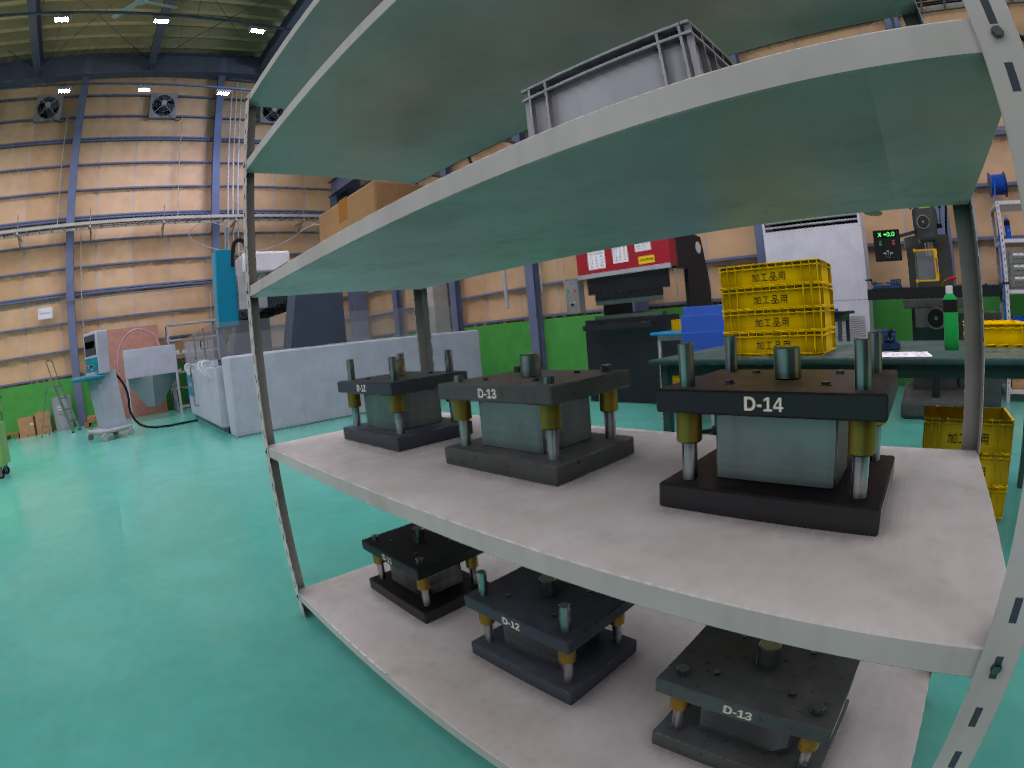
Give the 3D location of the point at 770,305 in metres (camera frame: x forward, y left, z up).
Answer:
(1.839, -1.035, 0.314)

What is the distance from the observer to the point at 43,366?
24.983ft

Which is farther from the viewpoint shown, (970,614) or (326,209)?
(326,209)

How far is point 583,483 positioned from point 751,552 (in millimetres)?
398

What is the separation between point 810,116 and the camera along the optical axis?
398 mm

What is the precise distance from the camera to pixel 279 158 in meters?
1.380

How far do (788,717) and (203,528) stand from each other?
2.896m

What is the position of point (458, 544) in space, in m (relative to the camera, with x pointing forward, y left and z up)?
(1.507, 0.165, -0.495)

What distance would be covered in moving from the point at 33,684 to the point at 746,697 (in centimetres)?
200.6

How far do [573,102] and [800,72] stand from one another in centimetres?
39.6

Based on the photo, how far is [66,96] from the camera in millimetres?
7132

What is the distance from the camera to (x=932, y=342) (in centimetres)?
185.9

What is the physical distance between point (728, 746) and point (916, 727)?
420 millimetres

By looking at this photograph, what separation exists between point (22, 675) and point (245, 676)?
0.897m

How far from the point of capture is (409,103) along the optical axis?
1169 mm

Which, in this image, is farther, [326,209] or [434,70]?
[326,209]

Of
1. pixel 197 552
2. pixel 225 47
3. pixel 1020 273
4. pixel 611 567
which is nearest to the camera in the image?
pixel 611 567

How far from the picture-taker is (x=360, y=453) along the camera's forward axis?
1325 millimetres

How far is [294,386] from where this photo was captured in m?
5.939

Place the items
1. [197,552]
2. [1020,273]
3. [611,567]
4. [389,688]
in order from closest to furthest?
[611,567]
[389,688]
[197,552]
[1020,273]

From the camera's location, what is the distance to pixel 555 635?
3.198ft

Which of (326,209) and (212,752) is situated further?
(326,209)

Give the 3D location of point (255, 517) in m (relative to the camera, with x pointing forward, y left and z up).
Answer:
(2.650, 1.505, -0.783)
